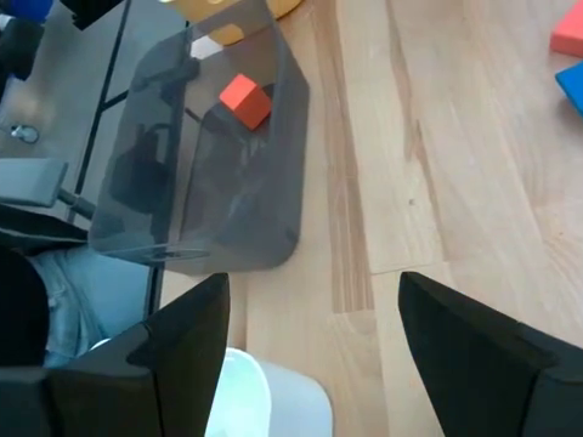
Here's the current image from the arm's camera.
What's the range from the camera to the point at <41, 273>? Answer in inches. The point at <41, 273> sits about 25.1 in away.
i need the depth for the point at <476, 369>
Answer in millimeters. I'd say 72 mm.
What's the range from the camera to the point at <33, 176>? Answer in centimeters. Roughly 73.6 cm from the viewpoint.
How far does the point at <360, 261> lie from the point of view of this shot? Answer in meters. Depth: 0.255 m.
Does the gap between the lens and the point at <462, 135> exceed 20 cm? yes
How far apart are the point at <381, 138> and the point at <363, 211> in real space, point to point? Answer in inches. Close to 2.2 in.
